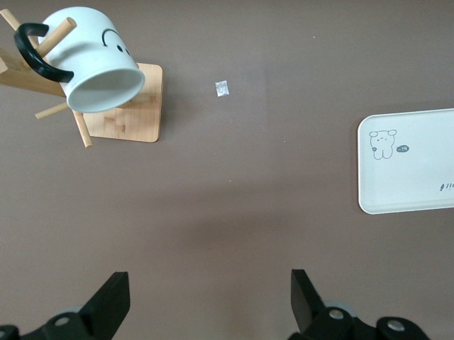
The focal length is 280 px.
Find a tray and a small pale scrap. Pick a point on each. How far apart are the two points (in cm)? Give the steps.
Tray: pixel (406, 149), depth ≈ 59.6 cm
Small pale scrap: pixel (221, 86), depth ≈ 57.6 cm
Offset across the image ≈ 42.3 cm
Depth offset = 59.6 - 57.6 = 2.0 cm
Straight-line distance = sqrt(offset across the image^2 + depth offset^2) = sqrt(42.3^2 + 2.0^2) = 42.3 cm
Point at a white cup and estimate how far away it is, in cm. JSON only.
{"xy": [98, 74], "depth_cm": 29.1}
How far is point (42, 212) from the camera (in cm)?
61.5
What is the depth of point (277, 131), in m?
0.59
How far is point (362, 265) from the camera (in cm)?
63.7
